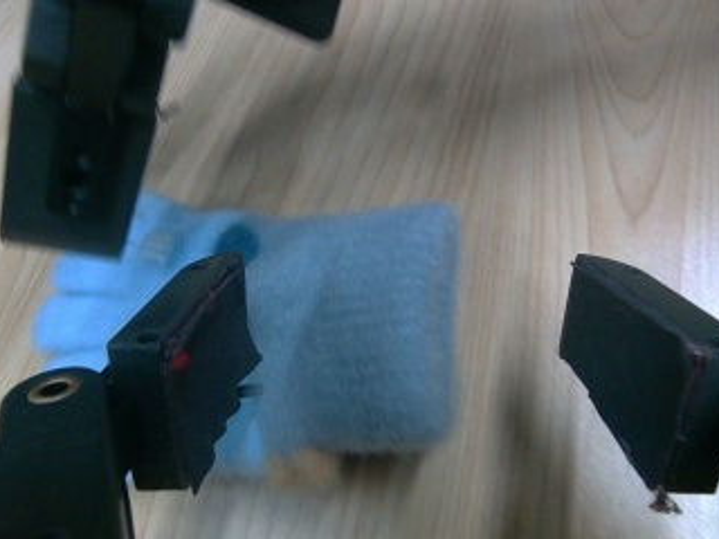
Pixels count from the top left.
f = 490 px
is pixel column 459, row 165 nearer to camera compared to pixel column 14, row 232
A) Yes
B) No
B) No
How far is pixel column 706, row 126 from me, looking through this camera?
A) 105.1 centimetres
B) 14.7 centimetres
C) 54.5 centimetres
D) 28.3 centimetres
B) 14.7 centimetres
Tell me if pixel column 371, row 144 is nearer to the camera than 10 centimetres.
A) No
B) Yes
A) No
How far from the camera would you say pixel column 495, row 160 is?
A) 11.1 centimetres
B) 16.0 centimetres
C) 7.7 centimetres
B) 16.0 centimetres
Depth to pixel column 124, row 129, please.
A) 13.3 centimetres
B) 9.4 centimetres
B) 9.4 centimetres
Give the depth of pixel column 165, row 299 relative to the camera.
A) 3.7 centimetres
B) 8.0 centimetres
B) 8.0 centimetres
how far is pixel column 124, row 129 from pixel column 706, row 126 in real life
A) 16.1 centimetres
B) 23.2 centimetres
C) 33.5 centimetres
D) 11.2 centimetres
A) 16.1 centimetres
